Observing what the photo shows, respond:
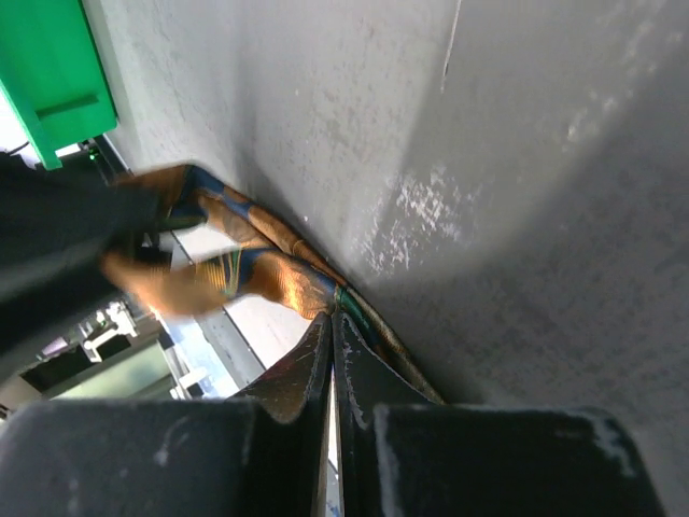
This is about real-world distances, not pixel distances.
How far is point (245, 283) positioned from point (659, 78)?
0.127m

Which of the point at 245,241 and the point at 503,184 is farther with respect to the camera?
the point at 245,241

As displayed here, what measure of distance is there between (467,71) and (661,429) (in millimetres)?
70

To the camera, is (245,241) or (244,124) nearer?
(244,124)

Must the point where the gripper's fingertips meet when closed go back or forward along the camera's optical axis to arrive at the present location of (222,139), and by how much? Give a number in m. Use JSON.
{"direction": "forward", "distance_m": 0.025}

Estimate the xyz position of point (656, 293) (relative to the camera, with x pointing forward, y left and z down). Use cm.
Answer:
(6.3, -4.7, 0.5)

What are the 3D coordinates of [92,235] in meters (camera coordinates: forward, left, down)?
(0.137, 0.083, -0.009)

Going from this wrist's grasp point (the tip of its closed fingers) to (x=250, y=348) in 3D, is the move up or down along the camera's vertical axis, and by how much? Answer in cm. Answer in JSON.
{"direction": "down", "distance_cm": 4.5}

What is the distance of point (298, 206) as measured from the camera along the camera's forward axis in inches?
5.71

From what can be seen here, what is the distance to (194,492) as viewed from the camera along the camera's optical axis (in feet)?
0.100

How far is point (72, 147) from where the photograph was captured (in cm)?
42.1

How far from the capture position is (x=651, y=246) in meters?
0.060

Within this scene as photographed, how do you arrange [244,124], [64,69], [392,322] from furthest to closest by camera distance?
1. [64,69]
2. [244,124]
3. [392,322]

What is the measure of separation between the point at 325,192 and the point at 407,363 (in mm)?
57

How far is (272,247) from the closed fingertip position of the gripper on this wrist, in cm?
3.5

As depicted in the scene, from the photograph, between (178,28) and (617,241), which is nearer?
(617,241)

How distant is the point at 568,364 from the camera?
8.2cm

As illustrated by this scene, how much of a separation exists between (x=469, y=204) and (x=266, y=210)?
0.097 metres

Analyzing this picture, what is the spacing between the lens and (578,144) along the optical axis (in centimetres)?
6.2

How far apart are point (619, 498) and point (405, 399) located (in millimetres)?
48

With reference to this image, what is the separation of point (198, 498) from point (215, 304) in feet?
0.398

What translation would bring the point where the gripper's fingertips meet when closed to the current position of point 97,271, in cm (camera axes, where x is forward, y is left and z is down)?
(1.3, 9.2, -1.6)

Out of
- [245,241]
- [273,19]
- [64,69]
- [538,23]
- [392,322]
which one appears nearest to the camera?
[538,23]

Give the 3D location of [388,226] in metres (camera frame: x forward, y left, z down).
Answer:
(0.109, -0.011, -0.009)

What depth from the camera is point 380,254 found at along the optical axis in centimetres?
11.8

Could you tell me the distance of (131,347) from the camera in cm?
375.3

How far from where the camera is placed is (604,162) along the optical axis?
0.197ft
